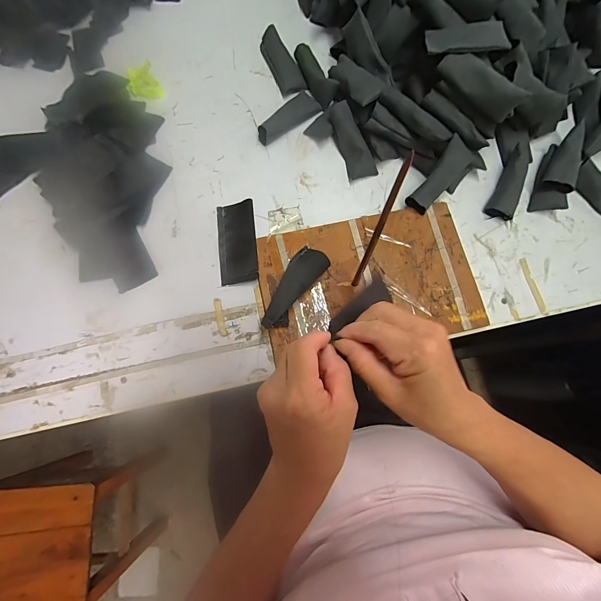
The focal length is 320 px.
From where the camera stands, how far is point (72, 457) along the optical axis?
102.4 cm

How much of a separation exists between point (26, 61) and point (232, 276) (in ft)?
1.64

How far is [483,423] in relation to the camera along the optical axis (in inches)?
9.08

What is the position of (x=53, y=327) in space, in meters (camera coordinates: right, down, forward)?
(-0.314, 0.035, 0.406)

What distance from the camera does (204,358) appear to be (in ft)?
1.30

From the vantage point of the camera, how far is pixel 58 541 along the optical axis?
61.2 cm

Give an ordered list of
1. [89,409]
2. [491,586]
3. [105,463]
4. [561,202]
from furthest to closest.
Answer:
[105,463]
[561,202]
[89,409]
[491,586]

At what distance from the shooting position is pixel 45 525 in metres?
0.62

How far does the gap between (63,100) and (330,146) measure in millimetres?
401

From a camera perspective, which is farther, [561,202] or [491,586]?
[561,202]

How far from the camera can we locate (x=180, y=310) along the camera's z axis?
0.41m

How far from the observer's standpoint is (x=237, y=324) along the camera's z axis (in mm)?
409

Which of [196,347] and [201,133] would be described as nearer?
[196,347]

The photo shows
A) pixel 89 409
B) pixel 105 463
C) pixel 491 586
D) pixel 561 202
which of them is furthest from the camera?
pixel 105 463

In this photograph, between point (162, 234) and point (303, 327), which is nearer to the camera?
point (303, 327)

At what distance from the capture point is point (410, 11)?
41.1 centimetres

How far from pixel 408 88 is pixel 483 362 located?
772 millimetres

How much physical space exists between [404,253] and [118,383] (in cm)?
39.9

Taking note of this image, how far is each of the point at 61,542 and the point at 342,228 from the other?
782mm

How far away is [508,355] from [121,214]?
3.044ft

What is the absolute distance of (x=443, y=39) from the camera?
15.34 inches

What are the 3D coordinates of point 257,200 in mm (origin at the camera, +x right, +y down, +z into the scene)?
(-62, -141, 452)

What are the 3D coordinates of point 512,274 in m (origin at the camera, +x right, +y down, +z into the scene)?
(0.283, -0.034, 0.426)
